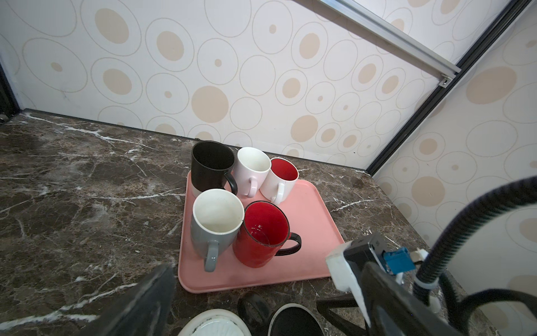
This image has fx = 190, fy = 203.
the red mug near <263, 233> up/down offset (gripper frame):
down by 0.21 m
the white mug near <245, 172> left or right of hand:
left
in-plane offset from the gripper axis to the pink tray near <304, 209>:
right by 0.11 m; down by 0.24 m
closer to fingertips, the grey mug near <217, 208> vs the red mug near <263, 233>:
the grey mug
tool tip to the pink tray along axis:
0.35 m
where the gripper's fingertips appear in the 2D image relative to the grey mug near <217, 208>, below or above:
below
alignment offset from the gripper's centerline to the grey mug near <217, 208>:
left by 0.08 m; down by 0.12 m
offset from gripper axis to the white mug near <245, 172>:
left by 0.04 m; down by 0.10 m
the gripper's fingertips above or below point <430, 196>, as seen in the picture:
below
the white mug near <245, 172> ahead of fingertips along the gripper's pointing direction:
0.29 m
